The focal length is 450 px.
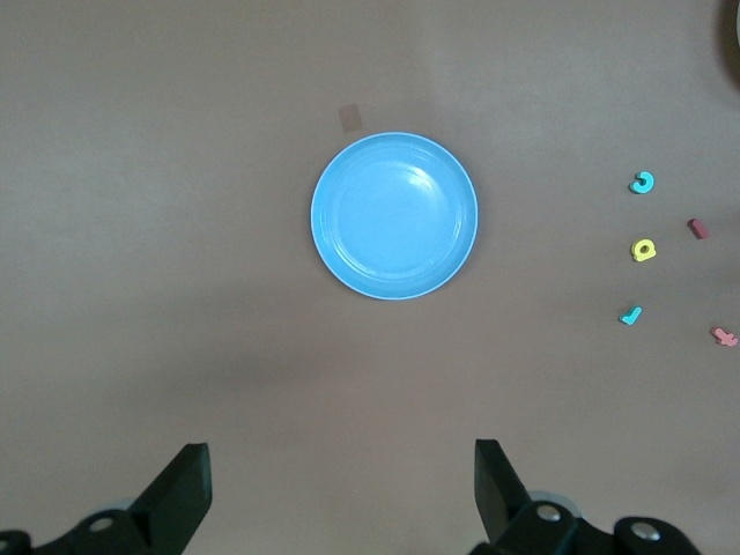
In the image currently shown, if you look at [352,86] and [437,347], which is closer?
[352,86]

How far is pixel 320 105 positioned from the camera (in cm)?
52.8

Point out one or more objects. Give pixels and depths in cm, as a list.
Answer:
- blue plate [393,215]: 54.6 cm

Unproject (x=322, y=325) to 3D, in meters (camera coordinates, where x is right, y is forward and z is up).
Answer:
(-0.067, 0.580, -0.055)

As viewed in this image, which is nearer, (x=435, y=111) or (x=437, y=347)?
(x=435, y=111)

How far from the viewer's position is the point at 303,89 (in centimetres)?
52.5

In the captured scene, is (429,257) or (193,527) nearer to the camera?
(193,527)

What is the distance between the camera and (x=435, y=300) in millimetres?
572

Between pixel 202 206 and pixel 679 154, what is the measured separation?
0.583 metres

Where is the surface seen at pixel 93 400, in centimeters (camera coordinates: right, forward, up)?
(-38.2, 60.4, -16.1)

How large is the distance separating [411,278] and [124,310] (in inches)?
14.72

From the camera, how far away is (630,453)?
61.0 cm

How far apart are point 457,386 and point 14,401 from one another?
0.601 meters

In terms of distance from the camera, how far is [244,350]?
58.8 cm

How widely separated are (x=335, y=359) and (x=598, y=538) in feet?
1.636

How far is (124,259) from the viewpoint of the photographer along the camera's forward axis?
567 mm

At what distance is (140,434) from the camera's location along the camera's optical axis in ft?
2.011

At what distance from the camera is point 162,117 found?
533 mm
